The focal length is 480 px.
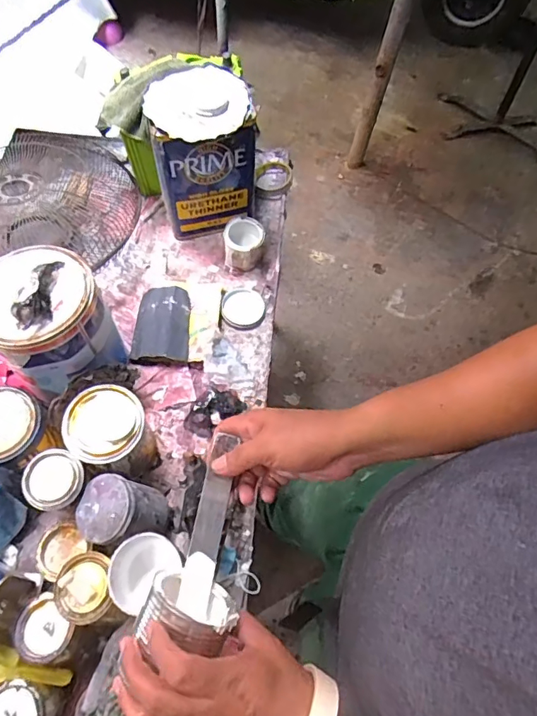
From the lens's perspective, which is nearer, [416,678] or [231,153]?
[416,678]

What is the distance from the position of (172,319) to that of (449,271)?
1335 millimetres

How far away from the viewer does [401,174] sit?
6.706 feet

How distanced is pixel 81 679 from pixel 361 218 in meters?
1.736

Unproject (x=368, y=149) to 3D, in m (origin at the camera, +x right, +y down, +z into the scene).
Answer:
(0.418, -0.881, 2.032)

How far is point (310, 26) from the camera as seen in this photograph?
224.9 centimetres

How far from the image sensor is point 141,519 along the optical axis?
586mm

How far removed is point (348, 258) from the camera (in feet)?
5.950

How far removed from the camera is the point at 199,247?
926mm

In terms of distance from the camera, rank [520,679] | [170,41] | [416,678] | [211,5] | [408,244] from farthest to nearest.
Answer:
[170,41], [408,244], [211,5], [416,678], [520,679]

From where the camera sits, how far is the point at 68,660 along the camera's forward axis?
594mm

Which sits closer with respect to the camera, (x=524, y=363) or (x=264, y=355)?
(x=524, y=363)

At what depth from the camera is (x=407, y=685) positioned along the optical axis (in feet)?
1.057

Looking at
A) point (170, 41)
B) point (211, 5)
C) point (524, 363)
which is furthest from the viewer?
point (170, 41)

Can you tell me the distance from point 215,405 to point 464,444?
42.4 centimetres

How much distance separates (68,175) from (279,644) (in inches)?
35.64

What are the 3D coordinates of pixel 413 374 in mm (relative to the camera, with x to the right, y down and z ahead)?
(469, 52, 1618)

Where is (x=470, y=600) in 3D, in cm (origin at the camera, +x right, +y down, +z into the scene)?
(11.8, 14.3, 29.7)

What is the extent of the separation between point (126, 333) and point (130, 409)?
23.1 centimetres

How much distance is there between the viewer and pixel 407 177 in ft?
6.676

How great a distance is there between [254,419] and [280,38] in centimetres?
249.8

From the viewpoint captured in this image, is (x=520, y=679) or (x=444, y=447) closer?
(x=520, y=679)

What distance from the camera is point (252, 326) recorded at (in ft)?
2.771
